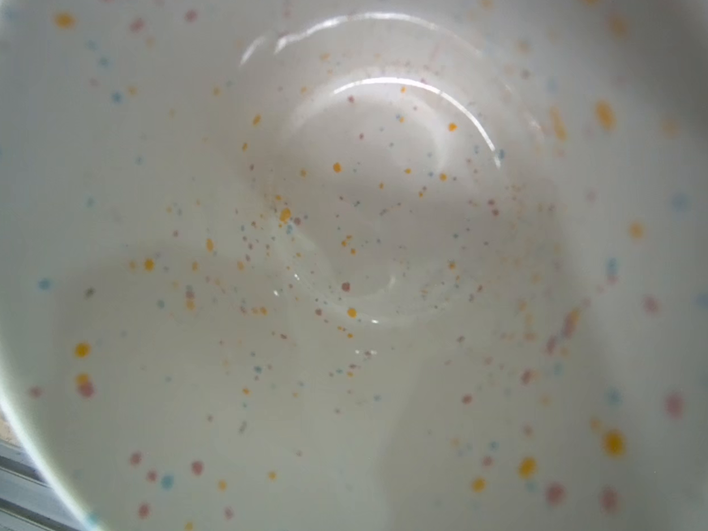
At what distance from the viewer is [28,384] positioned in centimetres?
5.3

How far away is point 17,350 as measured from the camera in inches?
2.07

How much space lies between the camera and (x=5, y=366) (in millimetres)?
51

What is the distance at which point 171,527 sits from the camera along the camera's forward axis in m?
0.06

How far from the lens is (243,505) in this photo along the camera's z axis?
66 mm

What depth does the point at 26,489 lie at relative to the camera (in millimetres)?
216
